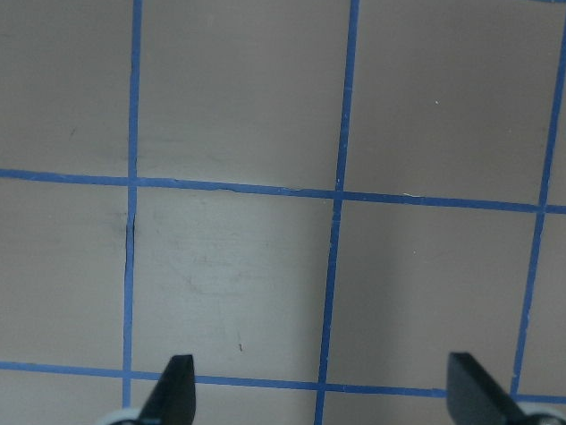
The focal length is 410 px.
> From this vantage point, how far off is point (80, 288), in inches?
19.6 inches.
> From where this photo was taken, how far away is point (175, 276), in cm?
49.6 centimetres.
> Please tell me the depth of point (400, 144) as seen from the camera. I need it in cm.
47.6 centimetres.
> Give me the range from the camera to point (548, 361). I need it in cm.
50.7 centimetres.
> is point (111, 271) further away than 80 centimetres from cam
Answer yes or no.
No.
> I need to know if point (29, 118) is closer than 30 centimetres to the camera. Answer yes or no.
No.
